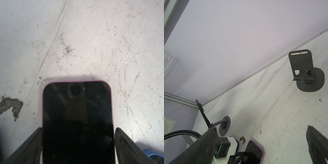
What is the forward (approach-axis) distance from the jaw tips to the pink-cased phone located at (254, 151)?
(A) 1.1 centimetres
(B) 2.4 centimetres
(C) 10.6 centimetres
(D) 5.0 centimetres
(C) 10.6 centimetres
Do I correct left or right to get aligned with the pink-cased phone located at (254, 151)?
(A) right
(B) left
(B) left
How far above or below the gripper's pointing line does the pink-cased phone located at (254, 151) sit in the in-hand camera?
(A) down 24.4 centimetres
(B) up 24.4 centimetres
(A) down 24.4 centimetres
